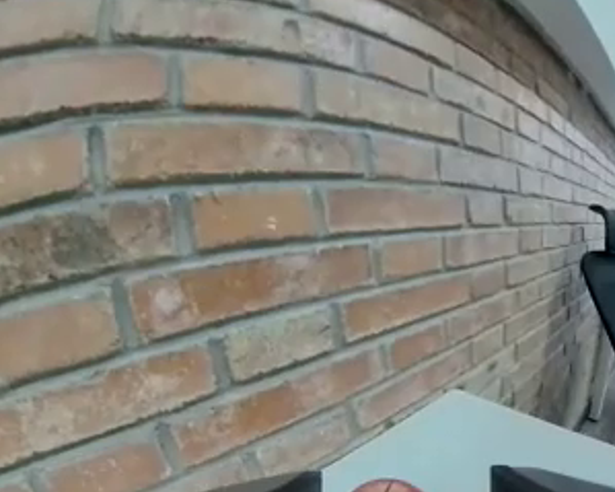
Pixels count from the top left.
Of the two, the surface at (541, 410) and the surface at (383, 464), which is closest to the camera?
It's the surface at (383, 464).
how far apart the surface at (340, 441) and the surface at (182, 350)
~19.9 cm
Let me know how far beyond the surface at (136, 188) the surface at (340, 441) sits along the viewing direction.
Looks like 6.5 cm.
